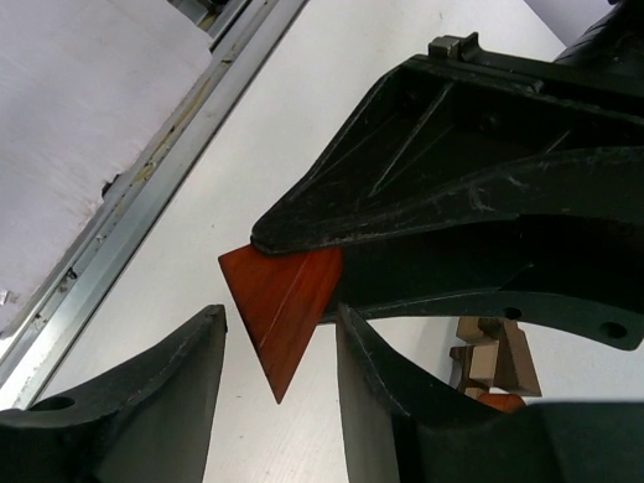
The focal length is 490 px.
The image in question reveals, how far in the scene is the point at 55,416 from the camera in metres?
0.064

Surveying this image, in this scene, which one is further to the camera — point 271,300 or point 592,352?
point 592,352

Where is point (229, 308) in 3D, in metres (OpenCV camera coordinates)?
(-0.071, 0.052, 0.367)

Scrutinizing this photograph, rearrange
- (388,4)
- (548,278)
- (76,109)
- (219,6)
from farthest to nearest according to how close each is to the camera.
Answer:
(388,4), (219,6), (76,109), (548,278)

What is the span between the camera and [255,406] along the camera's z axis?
35.7 centimetres

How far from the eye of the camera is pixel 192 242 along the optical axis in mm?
365

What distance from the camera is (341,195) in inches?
5.94

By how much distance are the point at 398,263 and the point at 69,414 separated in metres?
0.133

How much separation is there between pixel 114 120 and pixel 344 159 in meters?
0.260

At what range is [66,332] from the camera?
1.003 feet

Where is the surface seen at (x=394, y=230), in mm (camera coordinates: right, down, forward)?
(21, -3, 144)

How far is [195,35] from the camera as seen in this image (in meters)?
0.412

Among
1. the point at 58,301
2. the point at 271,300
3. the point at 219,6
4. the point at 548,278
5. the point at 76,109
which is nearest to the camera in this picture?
the point at 271,300

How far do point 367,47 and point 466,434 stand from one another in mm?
524

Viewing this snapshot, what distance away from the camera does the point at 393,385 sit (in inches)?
3.36

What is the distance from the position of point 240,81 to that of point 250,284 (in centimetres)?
33.0

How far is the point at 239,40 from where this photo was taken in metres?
0.451

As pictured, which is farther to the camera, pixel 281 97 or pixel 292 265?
pixel 281 97

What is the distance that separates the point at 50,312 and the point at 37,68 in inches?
6.82

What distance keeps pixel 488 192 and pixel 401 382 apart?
0.227 ft

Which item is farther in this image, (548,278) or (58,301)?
(58,301)

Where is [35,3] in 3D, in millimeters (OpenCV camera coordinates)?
(-209, -174, 349)

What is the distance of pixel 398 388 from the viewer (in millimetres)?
84
